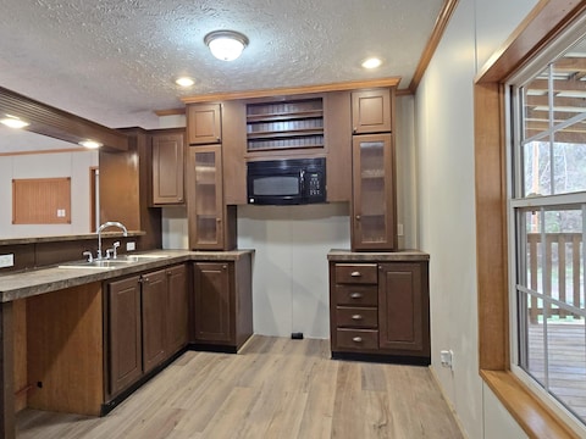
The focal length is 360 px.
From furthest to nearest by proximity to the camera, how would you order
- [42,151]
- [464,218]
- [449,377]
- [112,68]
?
[42,151] > [112,68] > [449,377] > [464,218]

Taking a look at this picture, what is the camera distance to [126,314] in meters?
2.41

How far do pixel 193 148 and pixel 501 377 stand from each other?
9.97 feet

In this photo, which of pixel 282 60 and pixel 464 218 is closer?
pixel 464 218

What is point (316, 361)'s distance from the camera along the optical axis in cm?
313

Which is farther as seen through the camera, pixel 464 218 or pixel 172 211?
pixel 172 211

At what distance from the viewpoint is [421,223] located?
10.9 feet

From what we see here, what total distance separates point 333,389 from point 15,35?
126 inches

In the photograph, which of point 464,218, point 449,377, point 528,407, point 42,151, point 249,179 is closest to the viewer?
point 528,407

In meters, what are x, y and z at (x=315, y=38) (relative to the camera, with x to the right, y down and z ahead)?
(0.15, -1.22, 2.44)

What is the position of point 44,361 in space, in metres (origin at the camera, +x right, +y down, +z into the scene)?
(-1.62, 0.92, 2.26)

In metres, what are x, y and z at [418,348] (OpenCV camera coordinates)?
(1.02, 1.06, 3.04)

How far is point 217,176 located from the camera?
3513mm

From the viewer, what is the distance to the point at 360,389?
8.59 feet

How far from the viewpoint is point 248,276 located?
12.2 feet

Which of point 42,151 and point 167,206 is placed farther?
point 42,151

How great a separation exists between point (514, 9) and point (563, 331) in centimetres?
117

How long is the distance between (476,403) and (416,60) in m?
2.38

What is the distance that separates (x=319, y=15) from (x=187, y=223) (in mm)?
2579

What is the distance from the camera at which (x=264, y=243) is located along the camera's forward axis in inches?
150

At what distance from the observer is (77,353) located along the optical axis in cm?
222

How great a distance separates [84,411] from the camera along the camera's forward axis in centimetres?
222

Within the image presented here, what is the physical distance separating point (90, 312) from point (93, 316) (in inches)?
1.1
